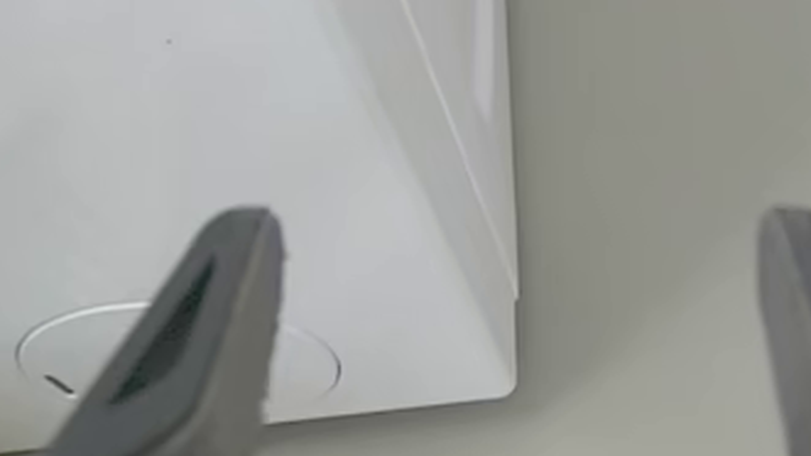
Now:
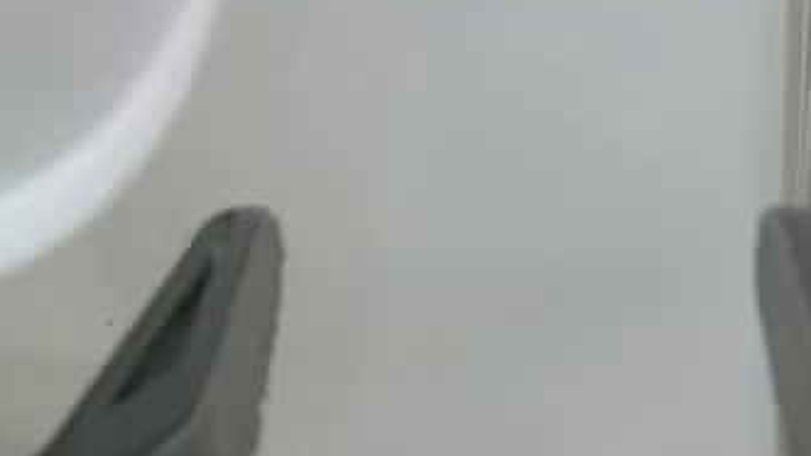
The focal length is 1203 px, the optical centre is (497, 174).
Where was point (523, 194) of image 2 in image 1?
out of view
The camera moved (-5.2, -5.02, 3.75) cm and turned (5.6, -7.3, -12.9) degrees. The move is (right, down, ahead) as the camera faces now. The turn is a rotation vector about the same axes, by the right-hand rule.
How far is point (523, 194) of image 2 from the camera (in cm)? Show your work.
In image 1: out of view, so can't triangulate
Estimated depth ≈ 23.4 cm
